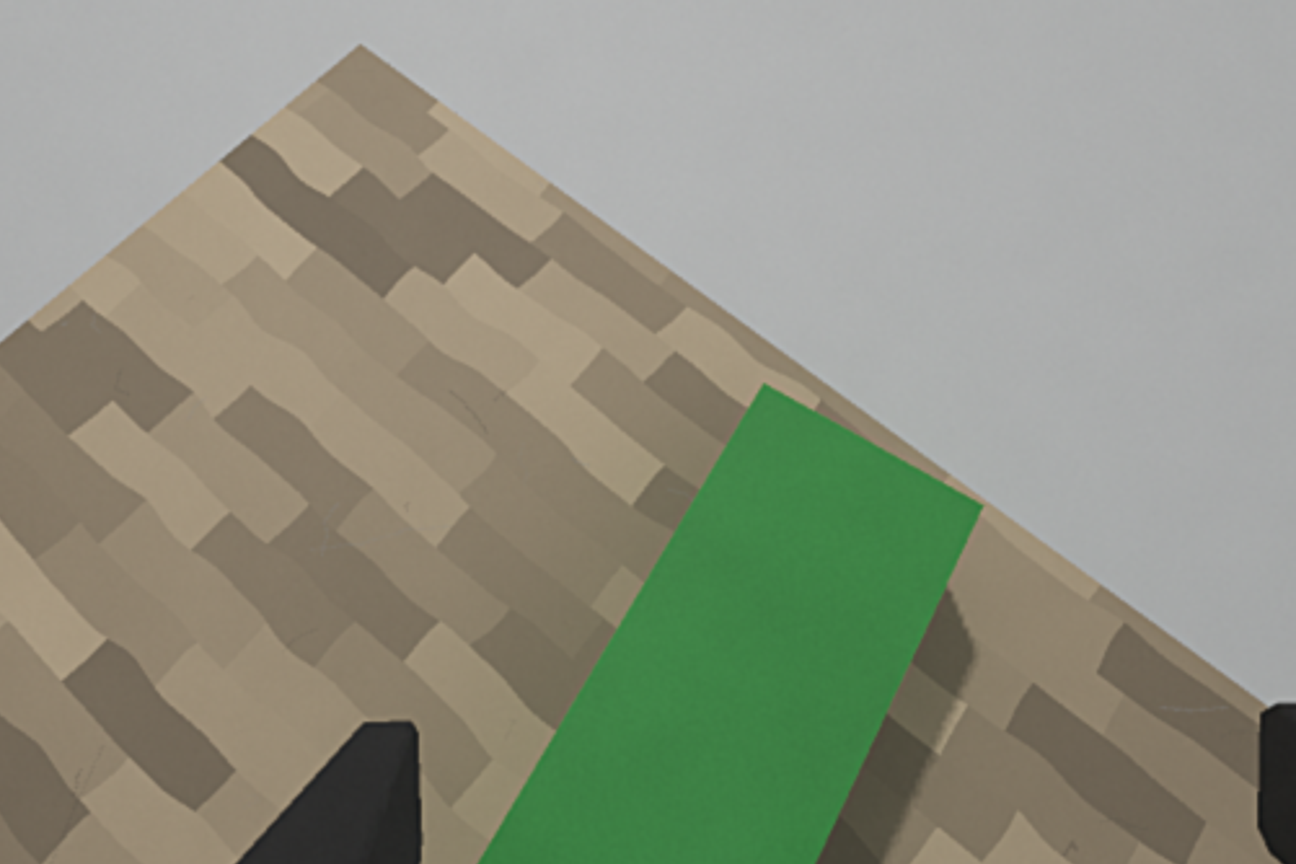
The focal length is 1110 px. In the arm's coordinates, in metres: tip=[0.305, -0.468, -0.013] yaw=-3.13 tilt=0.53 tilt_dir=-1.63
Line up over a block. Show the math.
Block: pixel (725, 702)
Going straight down, the gripper lands at: (708, 818)
Offset right in the picture ≈ 0.004 m
Offset up in the picture ≈ 0.017 m
Picture right, in the arm's axes = (cos(yaw), sin(yaw)) = (cos(-3.13), sin(-3.13)) = (-1.000, -0.012)
Picture up, in the arm's axes = (-sin(yaw), cos(yaw)) = (0.012, -1.000)
Move = offset right * picture right + offset up * picture up = 0.004 * (-1.000, -0.012) + 0.017 * (0.012, -1.000) = (-0.004, -0.017) m
New position = tip + move = (0.305, -0.468) + (-0.004, -0.017) = (0.301, -0.485) m
Distance to move = sqrt((-0.004)^2 + (-0.017)^2) = 0.017 m
Lined up before the move (within 0.02 m)? 0.017 < 0.02, so yes
